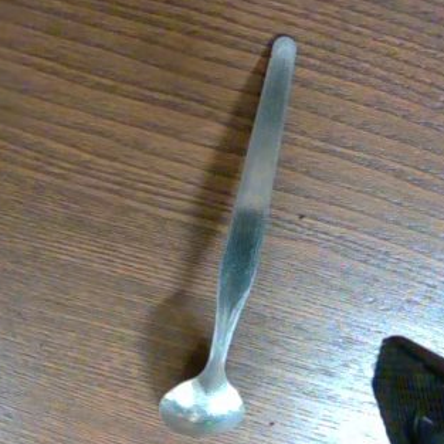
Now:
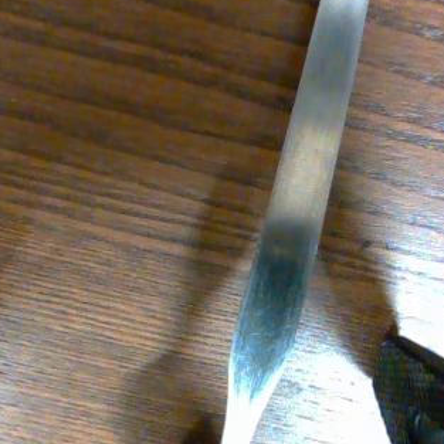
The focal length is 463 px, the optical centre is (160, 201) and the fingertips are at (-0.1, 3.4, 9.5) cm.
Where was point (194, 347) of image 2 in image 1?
[196, 287]
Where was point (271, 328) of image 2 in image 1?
[242, 261]
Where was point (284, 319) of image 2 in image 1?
[250, 255]
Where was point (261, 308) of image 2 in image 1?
[235, 249]
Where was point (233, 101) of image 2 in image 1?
[219, 126]
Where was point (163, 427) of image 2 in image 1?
[173, 349]
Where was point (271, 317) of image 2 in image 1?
[241, 253]
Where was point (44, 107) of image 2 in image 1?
[110, 128]
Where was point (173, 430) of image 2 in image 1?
[180, 351]
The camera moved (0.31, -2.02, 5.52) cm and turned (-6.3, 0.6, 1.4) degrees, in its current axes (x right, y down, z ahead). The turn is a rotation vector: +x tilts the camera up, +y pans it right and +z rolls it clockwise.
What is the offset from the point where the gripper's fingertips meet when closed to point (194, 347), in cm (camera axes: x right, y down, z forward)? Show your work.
In image 1: (196, 287)
Lens distortion: small
Without the rotation = (196, 287) rotated by (6.3, -0.6, -1.4) degrees = (192, 234)
Shift in y = 234 - 347 = -113 px
Pixels from centre = 234 - 201 = 33 px
Depth = (focal length * move down - pixels from centre * move ahead) / shift = (463 * (-2.02) - 33 * 5.52) / (-113) = (-935.26 - 182.16) / (-113) = -1117.42 / (-113) = 9.9 cm
Right of the camera = (x - centre x) * depth / focal length = (194 - 160) * 9.9 / 463 = 0.7 cm
Down from the camera = (y - centre y) * depth / focal length = (347 - 201) * 9.9 / 463 = 3.1 cm
Offset = (right, down, depth) - fingertips = (0.7, 3.1, 9.9) - (-0.1, 3.4, 9.5) = (0.8, -0.3, 0.4) cm
Is that point where the fingertips would close? yes
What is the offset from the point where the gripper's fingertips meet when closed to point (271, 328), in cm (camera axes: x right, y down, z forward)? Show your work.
In image 1: (242, 261)
Lens distortion: small
Without the rotation = (242, 261) rotated by (6.3, -0.6, -1.4) degrees = (237, 208)
Shift in y = 208 - 328 = -120 px
Pixels from centre = 208 - 201 = 7 px
Depth = (focal length * move down - pixels from centre * move ahead) / shift = (463 * (-2.02) - 7 * 5.52) / (-120) = (-935.26 - 38.64) / (-120) = -973.9 / (-120) = 8.1 cm
Right of the camera = (x - centre x) * depth / focal length = (271 - 160) * 8.1 / 463 = 1.9 cm
Down from the camera = (y - centre y) * depth / focal length = (328 - 201) * 8.1 / 463 = 2.2 cm
Offset = (right, down, depth) - fingertips = (1.9, 2.2, 8.1) - (-0.1, 3.4, 9.5) = (2.0, -1.2, -1.4) cm
Is that point where the fingertips would close? maybe
